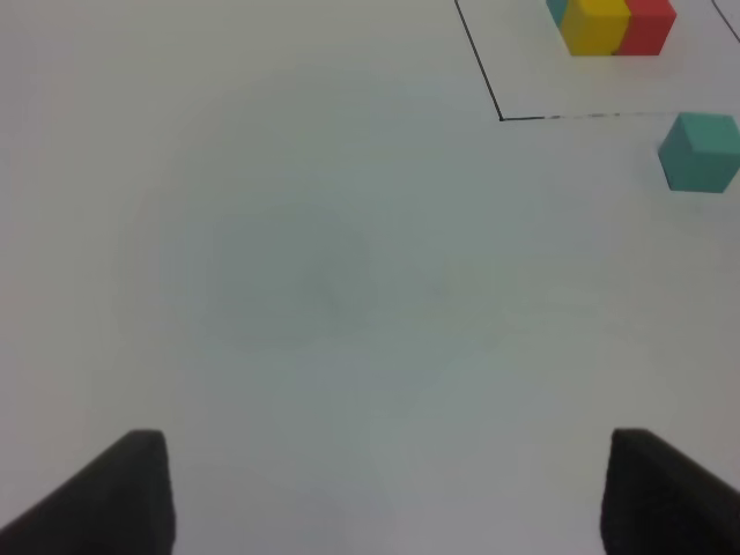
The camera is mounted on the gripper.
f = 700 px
From the camera, how far is point (272, 401)?
a) 37 cm
b) 58 cm
a
nearer the camera? point (182, 456) or point (587, 160)
a) point (182, 456)
b) point (587, 160)
a
distance from camera to point (251, 199)?
a) 46 cm
b) 64 cm
c) 90 cm
a
Compared with point (505, 220), is point (100, 361) farther from the camera?
a) No
b) Yes
a
